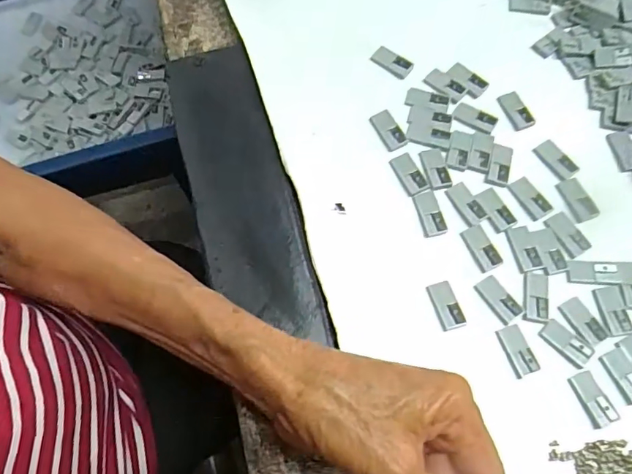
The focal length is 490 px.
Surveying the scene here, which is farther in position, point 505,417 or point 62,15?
point 62,15

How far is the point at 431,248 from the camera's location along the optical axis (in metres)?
0.289

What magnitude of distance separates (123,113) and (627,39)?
454mm

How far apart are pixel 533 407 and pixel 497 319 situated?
0.158ft

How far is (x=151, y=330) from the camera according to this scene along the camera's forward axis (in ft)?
0.771

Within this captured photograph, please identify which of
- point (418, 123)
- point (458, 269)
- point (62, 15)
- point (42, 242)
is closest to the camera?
point (42, 242)

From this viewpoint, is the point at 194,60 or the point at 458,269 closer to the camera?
the point at 458,269

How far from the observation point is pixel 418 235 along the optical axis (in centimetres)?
29.3

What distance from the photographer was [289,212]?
0.931ft

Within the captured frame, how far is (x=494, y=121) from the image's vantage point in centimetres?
31.7

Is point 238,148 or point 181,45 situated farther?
point 181,45

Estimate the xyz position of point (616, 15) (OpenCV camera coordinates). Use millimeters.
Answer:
(206, -152, 336)

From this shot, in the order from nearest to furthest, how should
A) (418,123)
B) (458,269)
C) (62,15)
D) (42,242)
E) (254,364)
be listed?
(254,364)
(42,242)
(458,269)
(418,123)
(62,15)

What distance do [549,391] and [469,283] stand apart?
0.227 feet

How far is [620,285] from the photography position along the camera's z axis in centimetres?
28.1

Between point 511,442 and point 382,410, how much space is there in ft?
0.344

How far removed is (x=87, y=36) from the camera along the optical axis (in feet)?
1.849

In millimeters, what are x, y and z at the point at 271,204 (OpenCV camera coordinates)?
(-26, -19, 286)

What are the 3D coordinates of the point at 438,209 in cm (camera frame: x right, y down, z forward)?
(7.4, -1.6, 29.4)

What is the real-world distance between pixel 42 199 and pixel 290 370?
6.27 inches

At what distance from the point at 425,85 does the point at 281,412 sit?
23.6cm

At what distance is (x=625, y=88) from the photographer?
32.3 centimetres

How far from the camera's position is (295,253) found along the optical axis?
277mm
